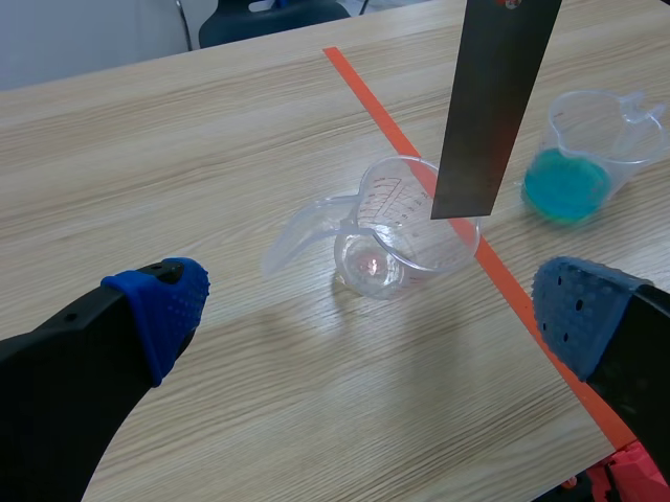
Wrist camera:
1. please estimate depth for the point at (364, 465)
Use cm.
about 27.5 centimetres
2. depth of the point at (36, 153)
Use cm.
about 42.5 centimetres
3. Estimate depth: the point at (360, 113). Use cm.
about 47.1 centimetres
